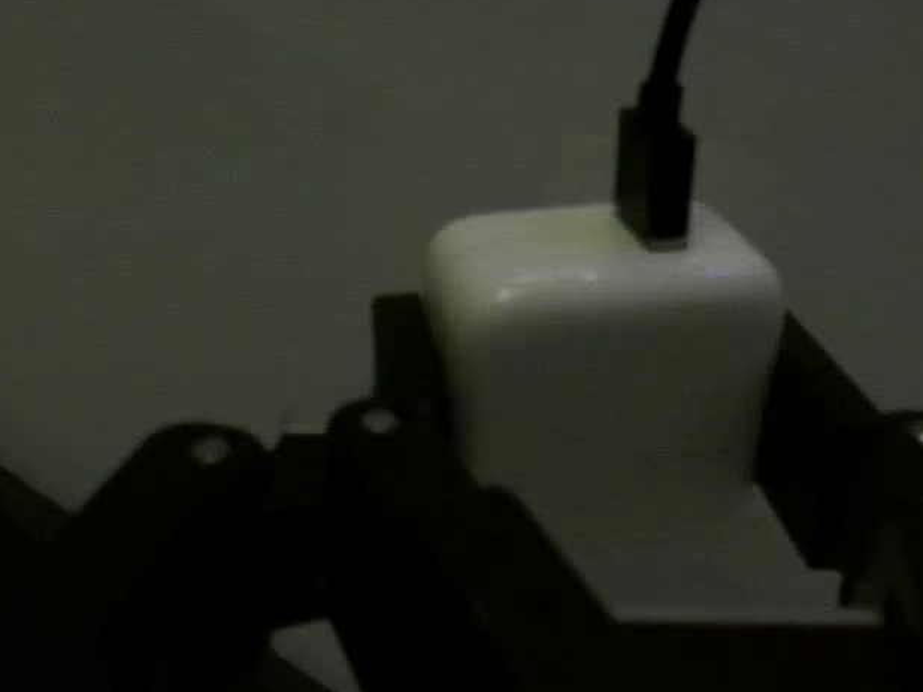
Operator: How wide should I open the fingers to get around the black connector at (x=656, y=142)? Answer in a sentence.
Robot: It measures about 0.4 inches.
Operator: How long is the black connector at (x=656, y=142) in reality? Answer in a sentence.
Robot: It's about 0.9 inches long.
